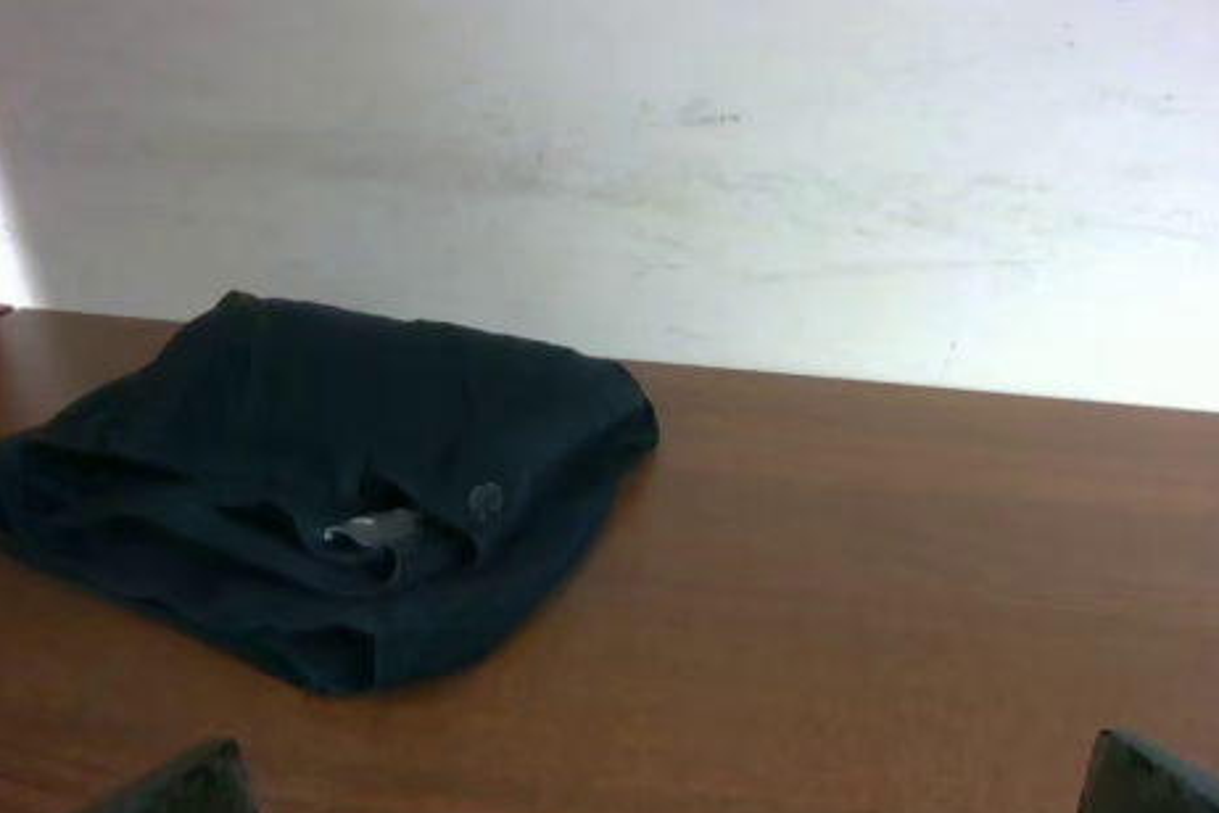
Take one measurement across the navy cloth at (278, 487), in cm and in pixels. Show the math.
True size ~ 28.2 cm
Edge pixels: (19, 435), (583, 548)
Size in the image = sqrt((583 - 19)**2 + (548 - 435)**2) = 575 px
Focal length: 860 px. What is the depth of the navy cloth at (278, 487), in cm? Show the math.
Depth = focal length * true size / size in the image = 860 * 28.2 / 575 = 42.2 cm
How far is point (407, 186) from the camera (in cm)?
58.2
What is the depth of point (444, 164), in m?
0.57
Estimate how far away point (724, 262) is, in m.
0.59
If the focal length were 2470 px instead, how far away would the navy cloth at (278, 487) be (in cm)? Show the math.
Depth = focal length * true size / size in the image = 2470 * 28.2 / 575 = 121.1 cm
